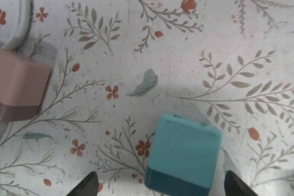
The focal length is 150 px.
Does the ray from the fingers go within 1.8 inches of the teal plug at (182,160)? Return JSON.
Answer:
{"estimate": true}
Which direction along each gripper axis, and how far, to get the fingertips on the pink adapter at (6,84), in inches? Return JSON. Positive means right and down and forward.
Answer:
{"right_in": -4.3, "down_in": -1.9, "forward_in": 1.5}
